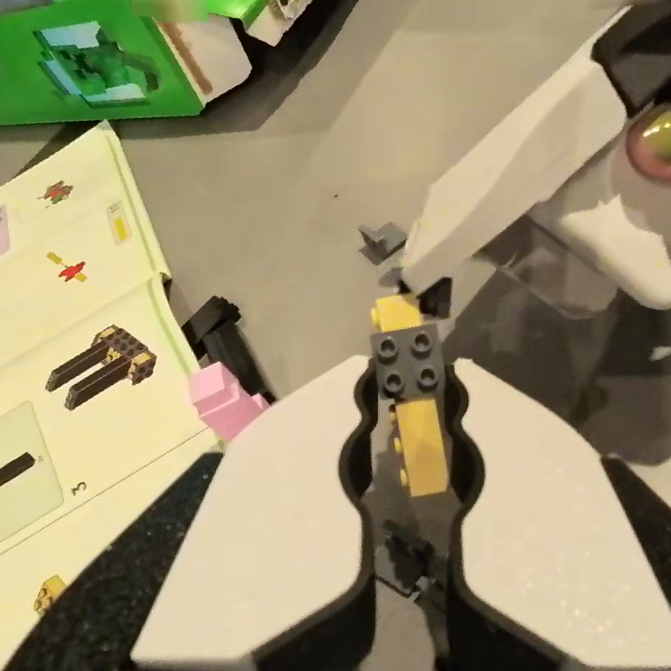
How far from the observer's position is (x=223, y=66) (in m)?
0.389

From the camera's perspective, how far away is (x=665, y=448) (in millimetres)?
153

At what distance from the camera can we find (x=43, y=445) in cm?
24.5

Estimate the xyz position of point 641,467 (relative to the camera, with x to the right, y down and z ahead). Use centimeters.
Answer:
(9.7, 4.2, 15.3)

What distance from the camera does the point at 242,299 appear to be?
0.274 metres

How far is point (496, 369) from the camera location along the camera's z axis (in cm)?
19.5

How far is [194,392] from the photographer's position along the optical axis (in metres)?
0.190

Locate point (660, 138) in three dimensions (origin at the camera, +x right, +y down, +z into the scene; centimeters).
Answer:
(6.9, -4.0, 11.1)

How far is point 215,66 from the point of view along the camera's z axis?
0.387 metres

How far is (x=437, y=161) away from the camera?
284 mm

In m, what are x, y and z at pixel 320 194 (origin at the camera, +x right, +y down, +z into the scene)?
(-0.004, -0.071, 0.303)

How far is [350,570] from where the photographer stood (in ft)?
0.231
